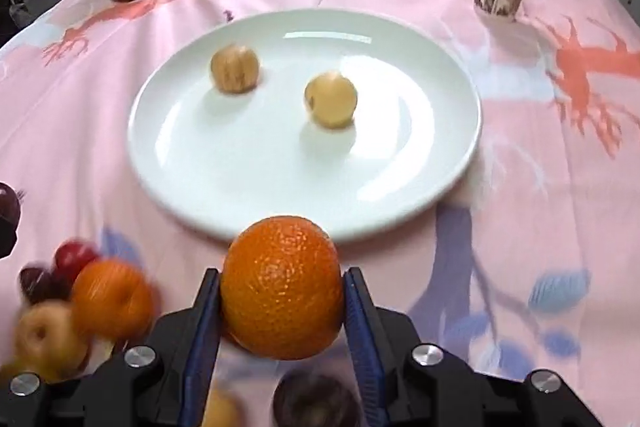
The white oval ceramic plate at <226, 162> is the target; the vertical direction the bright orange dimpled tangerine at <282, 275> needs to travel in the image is up.
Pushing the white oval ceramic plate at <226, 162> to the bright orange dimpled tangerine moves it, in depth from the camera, closer
